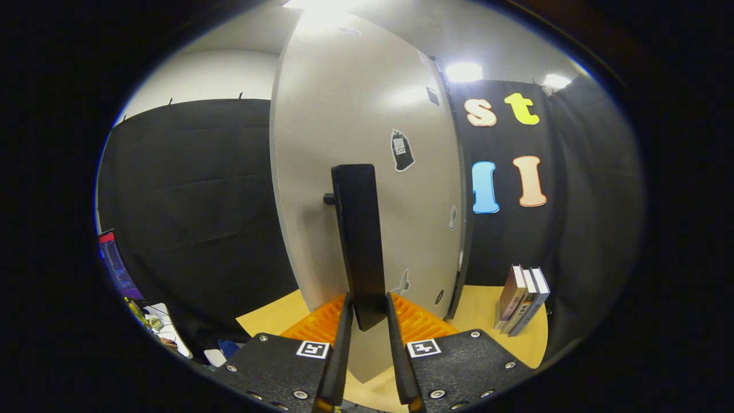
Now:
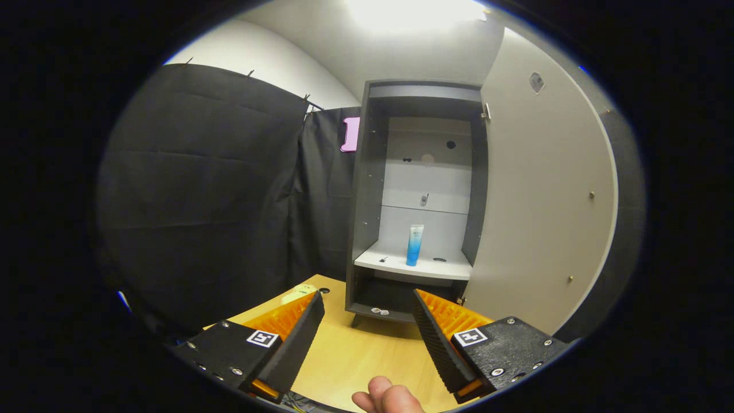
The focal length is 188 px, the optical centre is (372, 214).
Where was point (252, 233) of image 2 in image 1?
[279, 231]
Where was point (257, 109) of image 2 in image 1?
[259, 127]
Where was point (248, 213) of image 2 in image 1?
[273, 215]
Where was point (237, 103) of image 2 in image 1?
[239, 127]
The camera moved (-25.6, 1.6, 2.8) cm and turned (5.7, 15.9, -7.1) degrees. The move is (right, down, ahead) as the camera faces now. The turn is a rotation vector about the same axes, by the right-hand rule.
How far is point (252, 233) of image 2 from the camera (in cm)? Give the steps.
Same point in image 1: (279, 231)
Lens distortion: too large to triangulate
Depth ≈ 87.6 cm
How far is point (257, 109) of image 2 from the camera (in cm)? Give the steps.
Same point in image 1: (259, 127)
Lens distortion: too large to triangulate
Depth ≈ 79.2 cm
